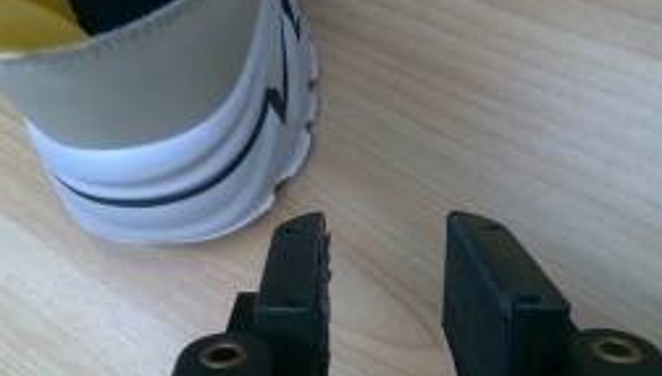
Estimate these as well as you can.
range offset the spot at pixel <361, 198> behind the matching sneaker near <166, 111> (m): 0.041
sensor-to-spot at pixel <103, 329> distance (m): 0.173
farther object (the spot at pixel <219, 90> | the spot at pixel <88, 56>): spot at pixel <219, 90>
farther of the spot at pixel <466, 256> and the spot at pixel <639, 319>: spot at pixel <639, 319>
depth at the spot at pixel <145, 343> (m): 0.170
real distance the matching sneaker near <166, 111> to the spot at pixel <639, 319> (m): 0.133
